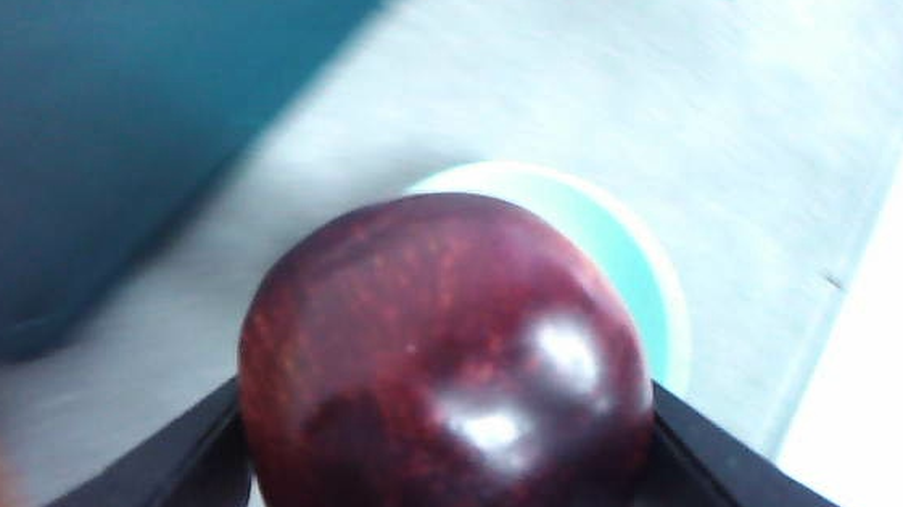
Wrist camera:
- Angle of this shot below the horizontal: 70 deg
